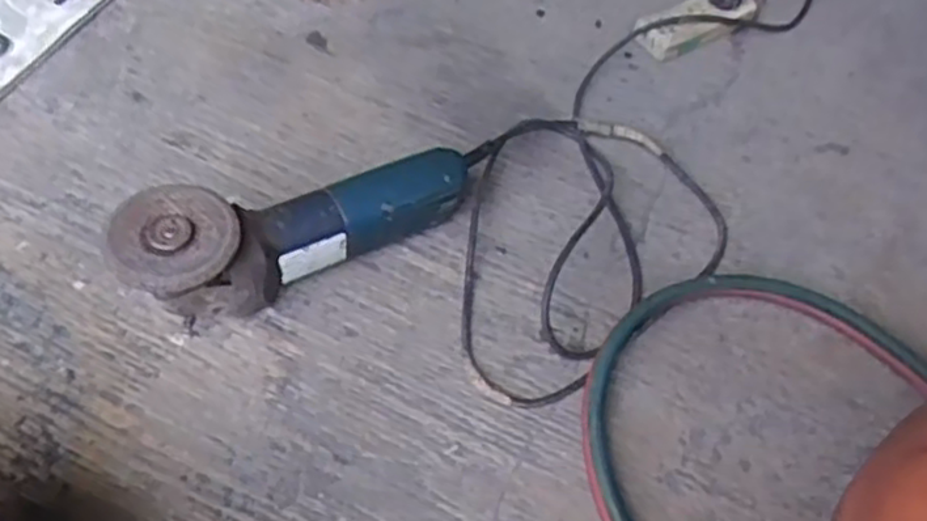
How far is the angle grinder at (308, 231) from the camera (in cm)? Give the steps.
Opposite edges: (107, 252), (460, 204)
True span ≈ 27.8 cm
Apparent span = √((460 − 107)² + (252 − 204)²) = 356 px
Focal length ≈ 860 px
Depth = focal length × true span / apparent span = 860 × 27.8 / 356 = 67.2 cm
